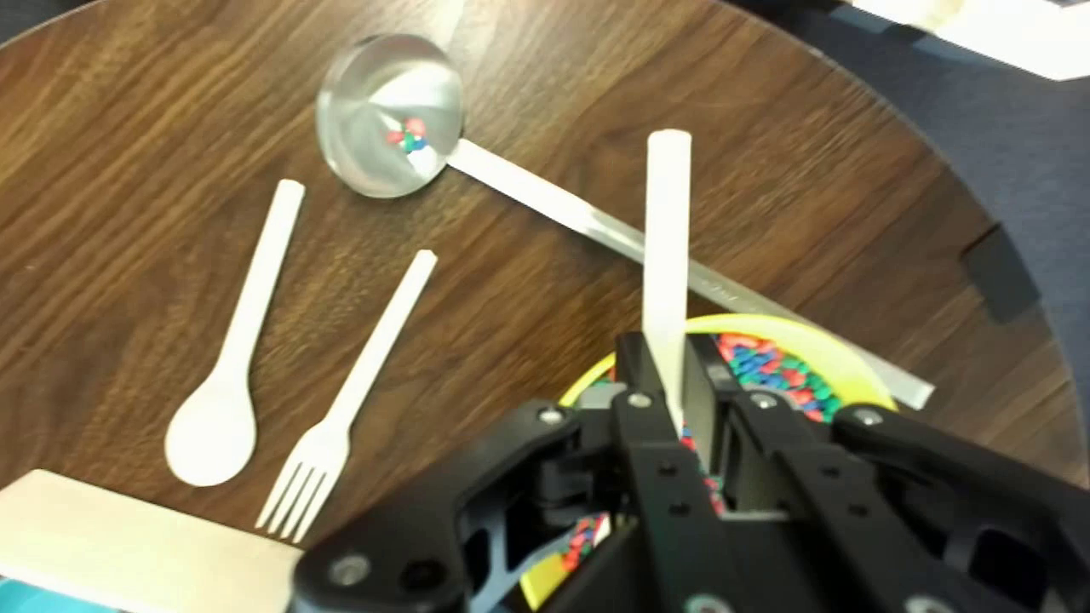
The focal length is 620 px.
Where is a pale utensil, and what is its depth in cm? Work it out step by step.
Pixel: (312, 469)
Edges: (283, 525), (426, 250)
Apparent size = √((426 - 283)² + (525 - 250)²) = 310 px
Real size ≈ 15.5 cm
Depth = focal length × real size / apparent size = 620 × 15.5 / 310 = 31.0 cm
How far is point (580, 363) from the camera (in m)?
0.315
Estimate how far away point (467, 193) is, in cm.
29.1
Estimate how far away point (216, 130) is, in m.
0.273
